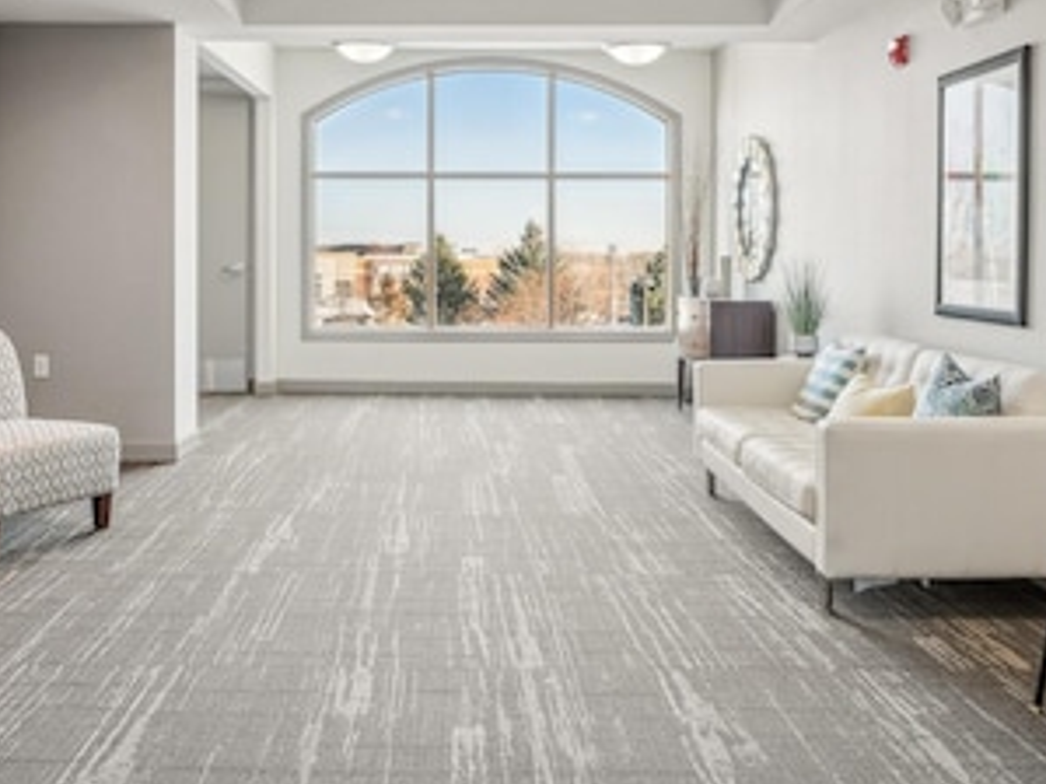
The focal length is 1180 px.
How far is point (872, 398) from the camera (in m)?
4.383
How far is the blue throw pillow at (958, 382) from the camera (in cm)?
419.5
